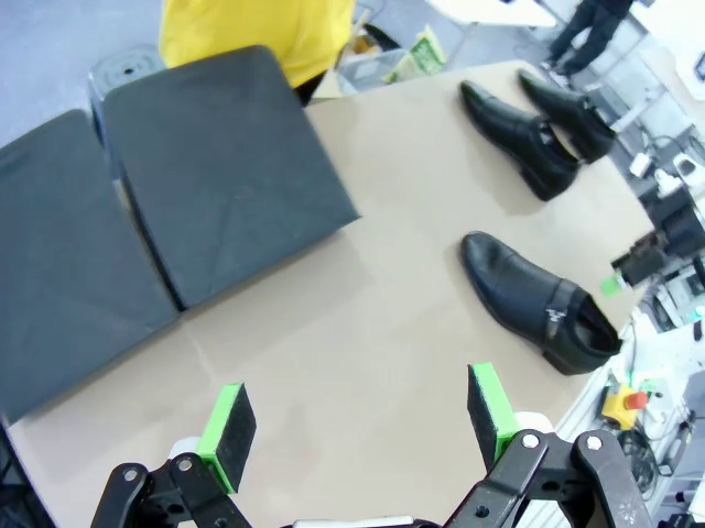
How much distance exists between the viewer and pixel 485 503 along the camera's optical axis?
0.073 m

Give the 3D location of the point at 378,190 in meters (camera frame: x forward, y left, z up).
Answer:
(0.545, -0.030, 0.110)

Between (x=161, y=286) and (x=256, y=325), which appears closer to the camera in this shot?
(x=161, y=286)

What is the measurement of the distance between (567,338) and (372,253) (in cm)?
28.0

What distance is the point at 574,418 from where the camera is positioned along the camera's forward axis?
66.8 cm

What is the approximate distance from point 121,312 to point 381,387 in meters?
0.288

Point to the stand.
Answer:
[220, 177]

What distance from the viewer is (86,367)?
11.66 inches

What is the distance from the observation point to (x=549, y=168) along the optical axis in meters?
0.595

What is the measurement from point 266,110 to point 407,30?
241.1 cm

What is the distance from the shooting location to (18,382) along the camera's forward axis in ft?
0.854

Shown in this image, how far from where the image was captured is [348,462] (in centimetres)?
40.0

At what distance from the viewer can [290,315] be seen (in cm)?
44.2

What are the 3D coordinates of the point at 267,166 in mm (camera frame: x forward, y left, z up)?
(405, 94, 109)

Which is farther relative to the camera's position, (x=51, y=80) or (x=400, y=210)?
(x=51, y=80)

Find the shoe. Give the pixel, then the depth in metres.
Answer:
[541, 303], 0.483 metres

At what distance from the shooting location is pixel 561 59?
277.3 cm

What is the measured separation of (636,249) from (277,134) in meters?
0.457
